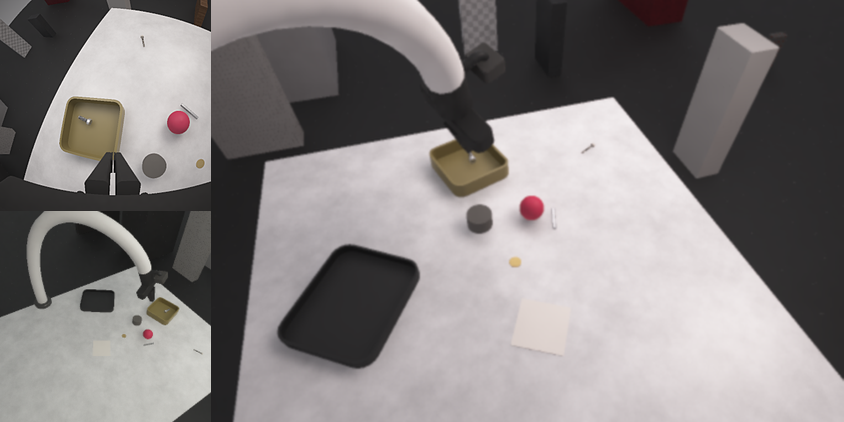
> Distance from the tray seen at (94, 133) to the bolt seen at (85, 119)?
~36 mm.
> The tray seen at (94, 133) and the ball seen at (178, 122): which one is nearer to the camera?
The ball.
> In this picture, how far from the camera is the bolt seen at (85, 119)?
~280 mm.
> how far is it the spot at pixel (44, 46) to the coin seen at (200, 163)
~2119 mm.
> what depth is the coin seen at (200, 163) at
~199 mm.
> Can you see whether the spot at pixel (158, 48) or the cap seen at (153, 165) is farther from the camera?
The spot at pixel (158, 48).
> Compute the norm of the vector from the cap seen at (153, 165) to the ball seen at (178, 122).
~90 mm.
